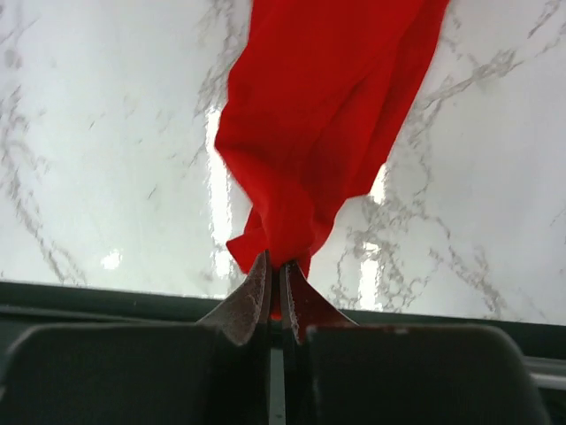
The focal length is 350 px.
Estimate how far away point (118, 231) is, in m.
0.26
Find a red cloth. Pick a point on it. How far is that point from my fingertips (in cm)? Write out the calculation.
Where the fingertips would meet: pixel (276, 261), depth ≈ 14.9 cm
Red cloth: pixel (325, 79), depth ≈ 18.5 cm
Forward = object depth - fingertip depth = 18.5 - 14.9 = 3.6 cm
Right of the fingertips ≈ 2.5 cm
Down from the fingertips ≈ -9.2 cm
Distance = √(forward² + right² + down²) = √(3.6² + 2.5² + (-9.2)²) = 10.2 cm
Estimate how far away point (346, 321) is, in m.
0.08
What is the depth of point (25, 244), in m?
0.27
